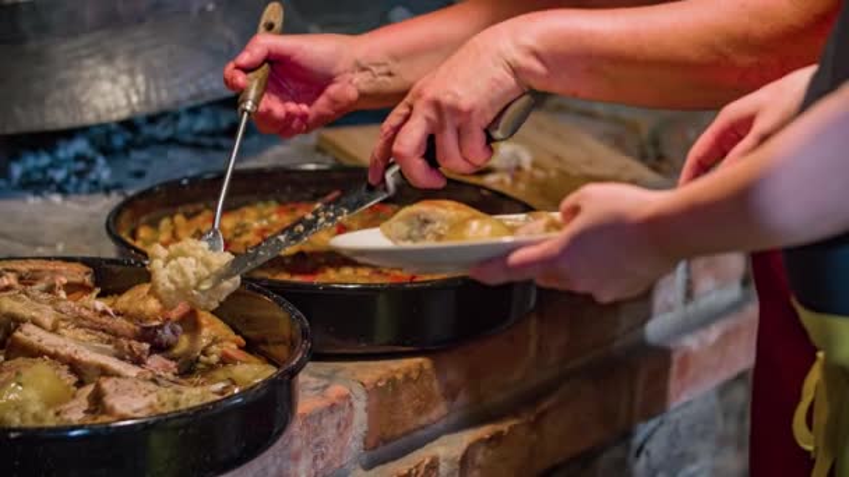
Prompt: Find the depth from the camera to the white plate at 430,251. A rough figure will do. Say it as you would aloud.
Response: one hundred forty-one centimetres

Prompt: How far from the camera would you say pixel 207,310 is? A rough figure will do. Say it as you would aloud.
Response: one hundred sixty-three centimetres

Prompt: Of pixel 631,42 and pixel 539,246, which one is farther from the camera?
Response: pixel 631,42

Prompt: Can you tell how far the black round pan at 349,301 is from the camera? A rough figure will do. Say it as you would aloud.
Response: one hundred seventy-two centimetres

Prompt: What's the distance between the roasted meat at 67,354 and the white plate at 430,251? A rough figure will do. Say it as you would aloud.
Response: thirty-four centimetres

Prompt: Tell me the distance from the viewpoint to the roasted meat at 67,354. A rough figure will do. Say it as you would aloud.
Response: one hundred fifty-three centimetres

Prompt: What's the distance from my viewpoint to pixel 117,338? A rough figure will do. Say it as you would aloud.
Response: one hundred fifty-nine centimetres

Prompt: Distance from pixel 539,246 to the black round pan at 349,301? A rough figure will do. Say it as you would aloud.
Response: thirty-six centimetres

